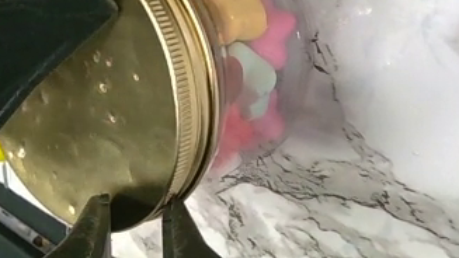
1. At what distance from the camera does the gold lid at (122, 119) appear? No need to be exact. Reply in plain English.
14 cm from the camera.
